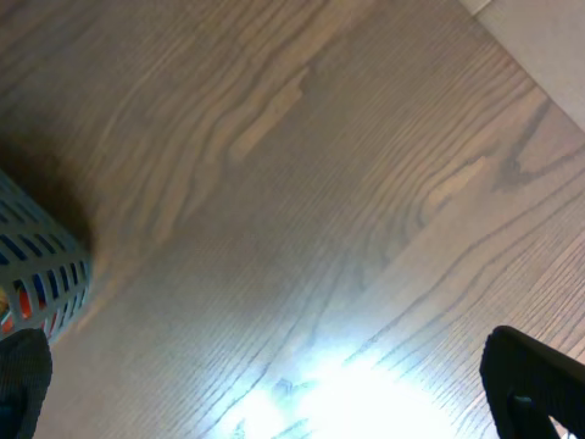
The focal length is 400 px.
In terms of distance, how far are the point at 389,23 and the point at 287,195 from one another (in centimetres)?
19.9

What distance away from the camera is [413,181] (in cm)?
40.9

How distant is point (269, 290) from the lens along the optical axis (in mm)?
397

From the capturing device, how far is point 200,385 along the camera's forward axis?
39.4 centimetres

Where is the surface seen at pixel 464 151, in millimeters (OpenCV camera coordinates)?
(175, -69, 413)

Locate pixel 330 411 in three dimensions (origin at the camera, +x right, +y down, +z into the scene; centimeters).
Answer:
(3.9, 19.9, 41.2)

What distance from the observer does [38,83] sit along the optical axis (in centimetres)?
36.0

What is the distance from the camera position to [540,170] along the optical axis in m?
0.424

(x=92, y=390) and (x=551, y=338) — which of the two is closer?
(x=92, y=390)

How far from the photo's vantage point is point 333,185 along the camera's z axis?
1.309 feet

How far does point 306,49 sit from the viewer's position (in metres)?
0.388

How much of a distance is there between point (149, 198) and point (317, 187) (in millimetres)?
166

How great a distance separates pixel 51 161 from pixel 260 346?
10.77 inches

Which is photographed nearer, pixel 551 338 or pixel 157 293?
pixel 157 293

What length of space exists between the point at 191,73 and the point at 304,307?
0.256 m

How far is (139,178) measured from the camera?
1.235ft

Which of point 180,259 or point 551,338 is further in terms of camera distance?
point 551,338

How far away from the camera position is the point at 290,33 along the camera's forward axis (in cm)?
38.5

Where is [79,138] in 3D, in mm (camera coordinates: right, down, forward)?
(-205, -78, 368)

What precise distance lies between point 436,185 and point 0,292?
14.78 inches

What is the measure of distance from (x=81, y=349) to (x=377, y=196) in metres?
0.332
